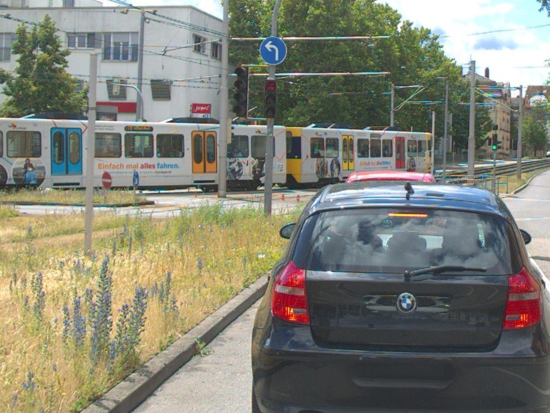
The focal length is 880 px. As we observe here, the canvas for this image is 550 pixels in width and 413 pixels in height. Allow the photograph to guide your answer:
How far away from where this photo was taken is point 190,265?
11002mm

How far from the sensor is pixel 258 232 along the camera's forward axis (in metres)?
14.4

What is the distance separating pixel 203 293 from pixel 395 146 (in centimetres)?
5133

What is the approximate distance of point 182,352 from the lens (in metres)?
6.94

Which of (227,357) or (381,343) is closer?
(381,343)

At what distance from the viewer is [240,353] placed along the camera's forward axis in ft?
24.2

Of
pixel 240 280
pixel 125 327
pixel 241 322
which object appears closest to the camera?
pixel 125 327

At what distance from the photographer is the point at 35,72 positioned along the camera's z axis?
62070 millimetres

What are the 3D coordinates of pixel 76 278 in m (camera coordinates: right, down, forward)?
(-2.15, 0.75, 9.96)

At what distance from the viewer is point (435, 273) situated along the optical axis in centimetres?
433

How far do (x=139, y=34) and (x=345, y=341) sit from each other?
224ft

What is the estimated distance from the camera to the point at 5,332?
6839 mm

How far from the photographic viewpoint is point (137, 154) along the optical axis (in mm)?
46496

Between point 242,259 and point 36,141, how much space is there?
3324 cm

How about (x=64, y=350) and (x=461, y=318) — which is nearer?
(x=461, y=318)

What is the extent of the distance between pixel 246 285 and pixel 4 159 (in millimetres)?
32125

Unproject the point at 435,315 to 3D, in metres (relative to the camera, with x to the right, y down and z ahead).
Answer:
(0.80, 0.52, 4.34)

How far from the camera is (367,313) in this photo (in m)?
4.34

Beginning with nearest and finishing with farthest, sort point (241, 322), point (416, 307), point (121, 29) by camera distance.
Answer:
point (416, 307) < point (241, 322) < point (121, 29)

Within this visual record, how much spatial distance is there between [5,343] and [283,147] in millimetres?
42299

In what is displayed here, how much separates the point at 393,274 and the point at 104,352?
8.61 feet

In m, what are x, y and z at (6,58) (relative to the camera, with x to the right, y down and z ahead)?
(-21.90, -11.56, 74.63)

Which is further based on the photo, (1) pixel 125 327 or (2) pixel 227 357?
(2) pixel 227 357
